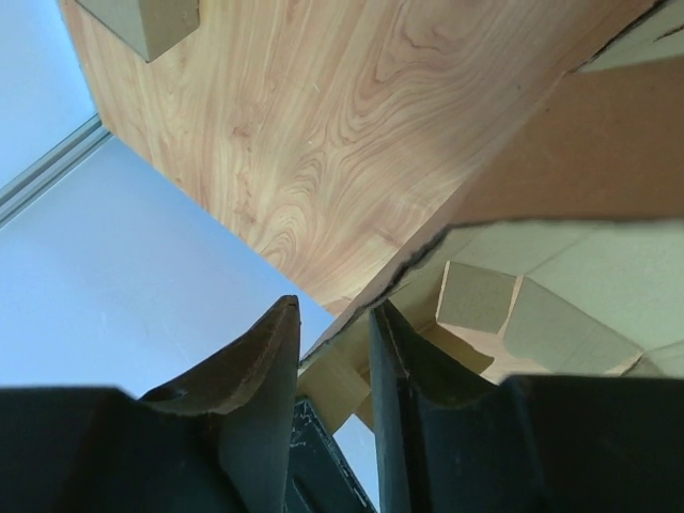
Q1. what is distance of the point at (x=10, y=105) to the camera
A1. 55 cm

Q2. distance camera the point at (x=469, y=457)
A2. 5 cm

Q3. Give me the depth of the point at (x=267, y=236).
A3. 62 cm

